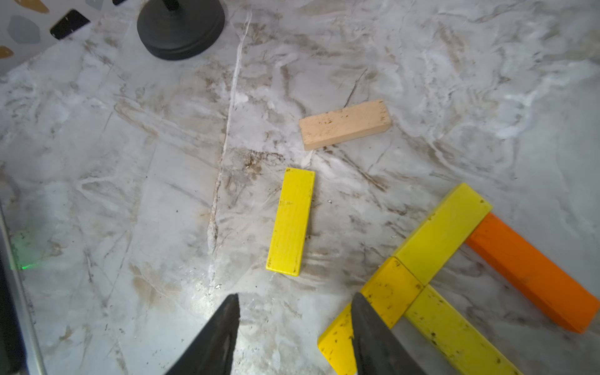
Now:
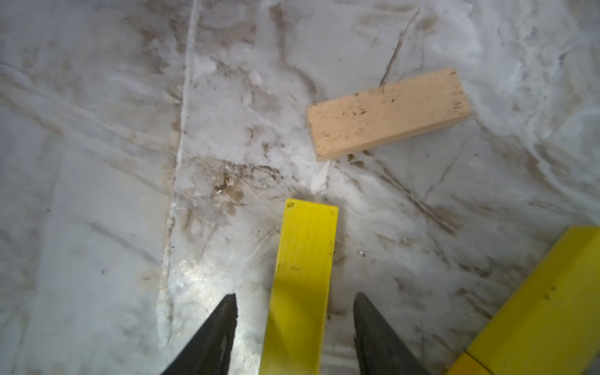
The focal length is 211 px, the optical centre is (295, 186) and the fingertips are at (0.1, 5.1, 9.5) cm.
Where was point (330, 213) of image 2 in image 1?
[310, 174]
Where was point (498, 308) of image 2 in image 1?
[409, 232]
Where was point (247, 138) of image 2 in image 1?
[265, 137]
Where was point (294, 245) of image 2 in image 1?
[289, 190]
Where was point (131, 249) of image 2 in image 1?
[194, 198]
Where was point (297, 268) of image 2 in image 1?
[290, 203]
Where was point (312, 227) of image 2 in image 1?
[299, 181]
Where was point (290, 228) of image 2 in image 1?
[287, 181]
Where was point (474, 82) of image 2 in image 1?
[398, 107]
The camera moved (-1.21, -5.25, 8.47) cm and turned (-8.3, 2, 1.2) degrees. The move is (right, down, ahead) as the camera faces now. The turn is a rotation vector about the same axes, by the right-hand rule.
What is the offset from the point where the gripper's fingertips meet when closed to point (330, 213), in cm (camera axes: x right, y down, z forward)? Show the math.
Match in image 1: (310, 174)
Lens distortion: small
Corrected for the turn = (310, 174) rotated by (8.3, -2, -1.2) degrees = (302, 143)
Disparity in y = 143 - 213 = -70 px
Pixels from centre = 143 - 186 = -43 px
Depth = (focal length * move down - pixels from centre * move ahead) / disparity = (211 * (-5.25) - (-43) * 8.47) / (-70) = (-1107.75 - (-364.21)) / (-70) = -743.54 / (-70) = 10.6 cm
Right of the camera = (x - centre x) * depth / focal length = (330 - 295) * 10.6 / 211 = 1.8 cm
Down from the camera = (y - centre y) * depth / focal length = (213 - 186) * 10.6 / 211 = 1.4 cm
Offset = (right, down, depth) - fingertips = (1.8, 1.4, 10.6) - (0.1, 5.1, 9.5) = (1.7, -3.7, 1.1) cm
If I closed now, would that point be between the fingertips? no
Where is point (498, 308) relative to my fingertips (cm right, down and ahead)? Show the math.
Match in image 1: (409, 232)
Lens distortion: small
Corrected for the turn = (409, 232) rotated by (8.3, -2, -1.2) degrees = (398, 198)
Disparity in y = 198 - 308 = -110 px
Pixels from centre = 198 - 186 = 12 px
Depth = (focal length * move down - pixels from centre * move ahead) / disparity = (211 * (-5.25) - 12 * 8.47) / (-110) = (-1107.75 - 101.64) / (-110) = -1209.39 / (-110) = 11.0 cm
Right of the camera ≈ 10.6 cm
Down from the camera ≈ 6.0 cm
Offset = (right, down, depth) - fingertips = (10.6, 6.0, 11.0) - (0.1, 5.1, 9.5) = (10.5, 0.9, 1.5) cm
If I closed now, would that point be between the fingertips? no
